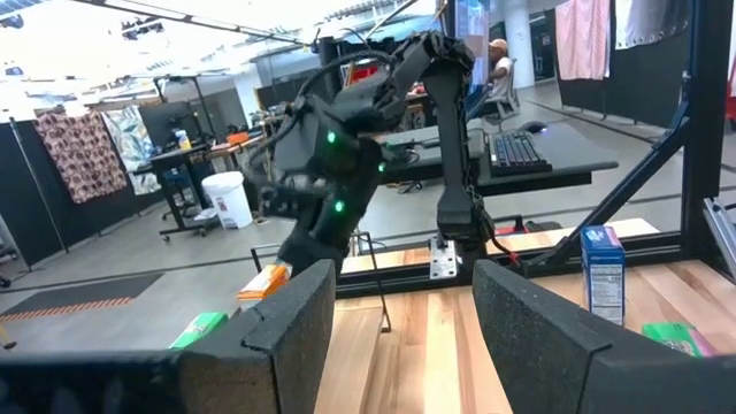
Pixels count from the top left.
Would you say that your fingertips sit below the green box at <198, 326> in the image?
No.
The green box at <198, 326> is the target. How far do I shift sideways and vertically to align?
Left 21.3 cm; down 21.9 cm.
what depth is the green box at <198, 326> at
43.3 cm.
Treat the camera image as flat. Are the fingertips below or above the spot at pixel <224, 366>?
Above.
